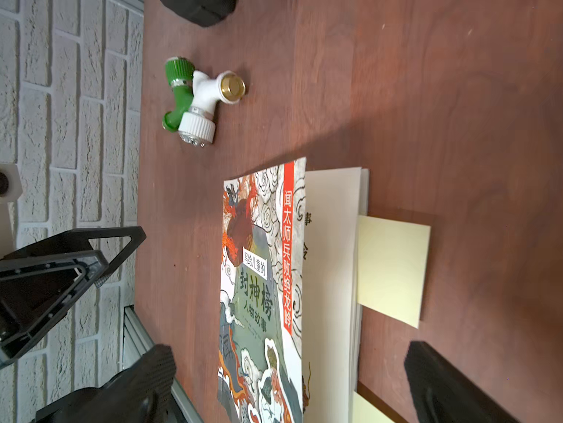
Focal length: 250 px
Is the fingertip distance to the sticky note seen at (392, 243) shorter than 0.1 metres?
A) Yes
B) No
A)
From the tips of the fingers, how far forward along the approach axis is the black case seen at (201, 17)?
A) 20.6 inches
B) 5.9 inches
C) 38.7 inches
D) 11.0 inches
D)
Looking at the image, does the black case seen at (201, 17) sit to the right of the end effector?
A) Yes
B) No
B)
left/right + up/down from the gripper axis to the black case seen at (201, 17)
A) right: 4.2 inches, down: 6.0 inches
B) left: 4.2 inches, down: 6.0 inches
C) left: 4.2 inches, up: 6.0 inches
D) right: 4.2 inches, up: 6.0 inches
C)
